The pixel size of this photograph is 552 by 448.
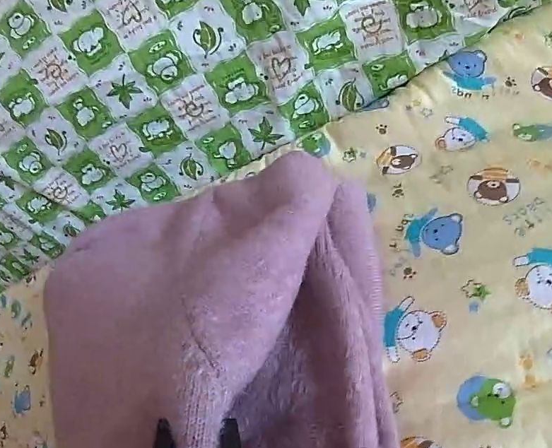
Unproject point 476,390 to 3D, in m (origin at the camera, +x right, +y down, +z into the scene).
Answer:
(0.097, 0.071, 0.180)

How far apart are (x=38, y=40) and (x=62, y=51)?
24 millimetres

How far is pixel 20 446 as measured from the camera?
0.331 meters

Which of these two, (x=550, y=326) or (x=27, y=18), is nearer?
(x=550, y=326)

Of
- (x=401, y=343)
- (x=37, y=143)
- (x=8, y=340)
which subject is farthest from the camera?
(x=8, y=340)

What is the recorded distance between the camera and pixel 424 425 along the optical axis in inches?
7.23

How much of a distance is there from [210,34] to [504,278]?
0.818ft

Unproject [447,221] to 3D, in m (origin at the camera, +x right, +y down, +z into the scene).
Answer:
(0.096, -0.005, 0.232)

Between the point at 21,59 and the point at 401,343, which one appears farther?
the point at 21,59

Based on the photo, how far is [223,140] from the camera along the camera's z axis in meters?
0.360

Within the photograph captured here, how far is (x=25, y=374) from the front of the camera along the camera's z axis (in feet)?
1.245

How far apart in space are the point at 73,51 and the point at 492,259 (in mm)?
318

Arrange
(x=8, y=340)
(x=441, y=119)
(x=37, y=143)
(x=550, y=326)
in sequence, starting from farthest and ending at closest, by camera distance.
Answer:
(x=8, y=340) → (x=37, y=143) → (x=441, y=119) → (x=550, y=326)

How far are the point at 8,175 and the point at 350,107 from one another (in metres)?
0.310

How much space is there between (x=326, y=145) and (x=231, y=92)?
0.082 meters

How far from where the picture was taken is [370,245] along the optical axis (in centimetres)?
23.8

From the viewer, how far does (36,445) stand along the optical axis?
1.048 feet

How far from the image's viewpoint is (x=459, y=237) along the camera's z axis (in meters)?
0.222

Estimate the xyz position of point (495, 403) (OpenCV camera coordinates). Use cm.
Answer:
(10.5, 7.5, 17.1)

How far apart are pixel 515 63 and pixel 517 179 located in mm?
94

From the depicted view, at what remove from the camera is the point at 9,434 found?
1.137ft

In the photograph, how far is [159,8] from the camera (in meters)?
0.287

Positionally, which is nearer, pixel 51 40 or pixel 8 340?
pixel 51 40
